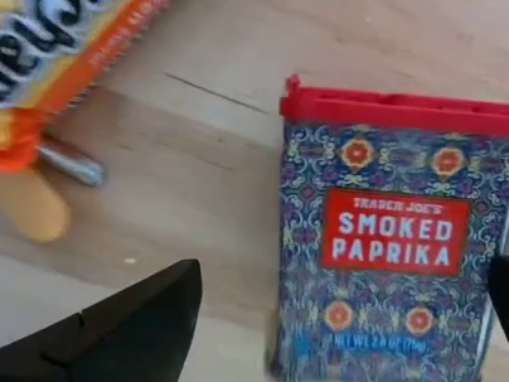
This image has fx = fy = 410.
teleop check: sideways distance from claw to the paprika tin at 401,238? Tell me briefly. Just about 0.011m to the right.
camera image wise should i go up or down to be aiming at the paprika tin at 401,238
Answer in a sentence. That's a move up.
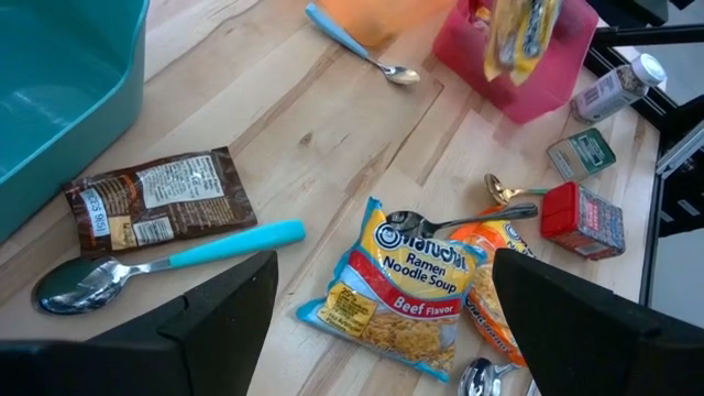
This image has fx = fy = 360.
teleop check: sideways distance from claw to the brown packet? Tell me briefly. Just about 0.161m to the left.
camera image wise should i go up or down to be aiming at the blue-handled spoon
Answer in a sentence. That's a move down.
